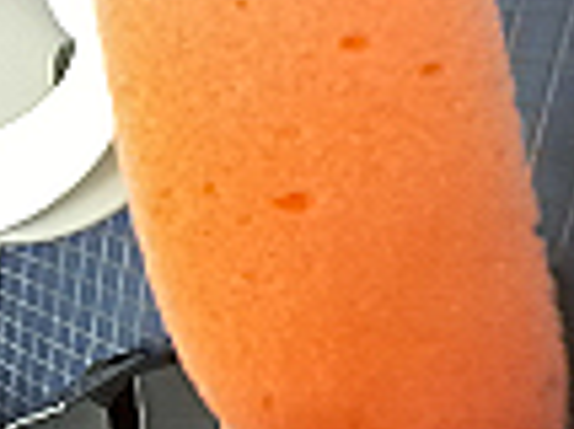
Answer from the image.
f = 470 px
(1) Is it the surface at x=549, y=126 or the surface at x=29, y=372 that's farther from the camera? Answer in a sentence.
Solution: My answer is the surface at x=29, y=372.
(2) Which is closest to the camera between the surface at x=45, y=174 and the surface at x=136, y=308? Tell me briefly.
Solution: The surface at x=45, y=174, by the look of it.
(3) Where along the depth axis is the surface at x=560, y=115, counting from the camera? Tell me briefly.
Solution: Looks like 56.6 centimetres.
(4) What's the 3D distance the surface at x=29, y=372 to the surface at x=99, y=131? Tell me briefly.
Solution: Just about 83.3 centimetres.
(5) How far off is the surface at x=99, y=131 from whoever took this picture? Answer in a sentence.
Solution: That's 32.7 centimetres.
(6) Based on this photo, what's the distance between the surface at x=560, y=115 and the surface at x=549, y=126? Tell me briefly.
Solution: Straight line: 1.5 centimetres.
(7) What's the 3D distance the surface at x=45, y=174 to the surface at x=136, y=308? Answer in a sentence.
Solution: The distance is about 52.8 centimetres.
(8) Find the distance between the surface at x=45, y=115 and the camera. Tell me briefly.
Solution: Depth: 33.9 centimetres.
